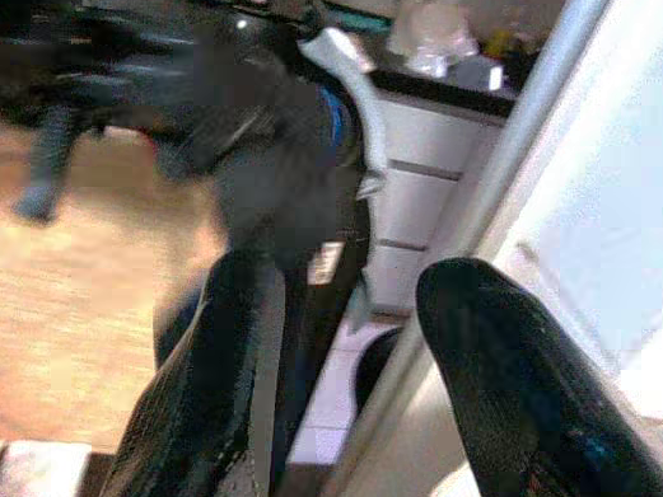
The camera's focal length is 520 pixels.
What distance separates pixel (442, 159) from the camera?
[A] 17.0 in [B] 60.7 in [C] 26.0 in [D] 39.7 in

[D] 39.7 in

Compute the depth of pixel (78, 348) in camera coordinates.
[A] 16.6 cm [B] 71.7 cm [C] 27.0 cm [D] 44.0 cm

[D] 44.0 cm

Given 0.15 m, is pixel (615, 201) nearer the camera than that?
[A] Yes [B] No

[B] No

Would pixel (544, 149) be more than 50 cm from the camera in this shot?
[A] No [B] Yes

[A] No

